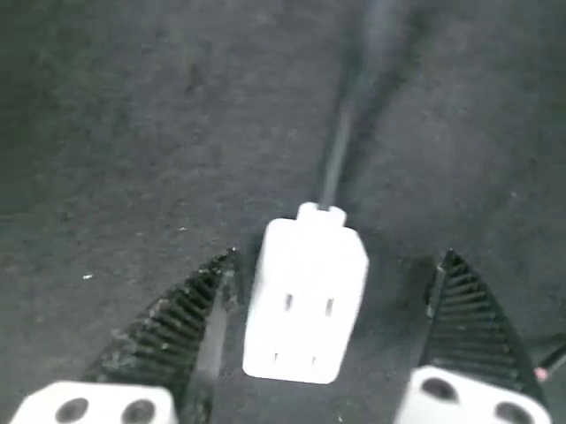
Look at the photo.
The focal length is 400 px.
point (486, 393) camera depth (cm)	7
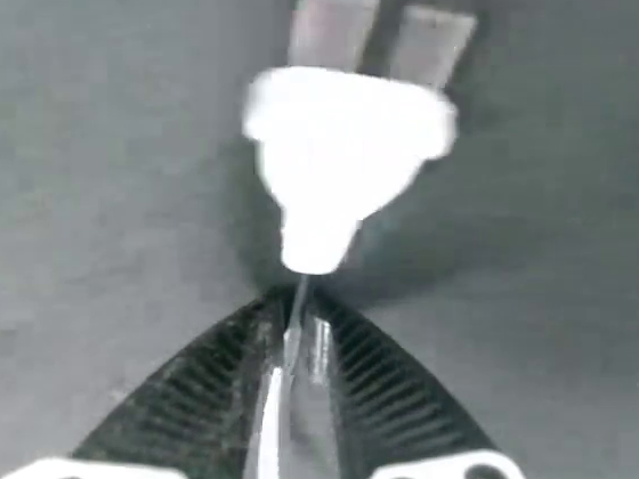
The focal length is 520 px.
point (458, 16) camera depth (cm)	8
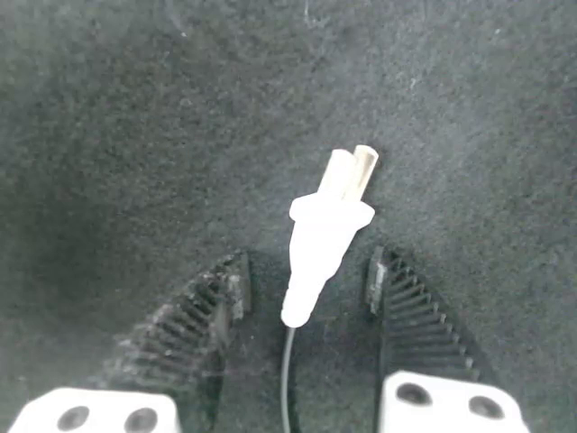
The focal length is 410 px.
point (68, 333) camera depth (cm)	13
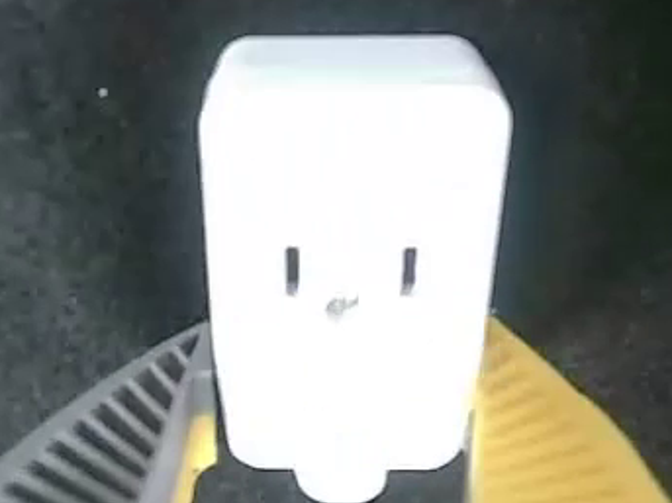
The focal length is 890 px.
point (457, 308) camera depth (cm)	10
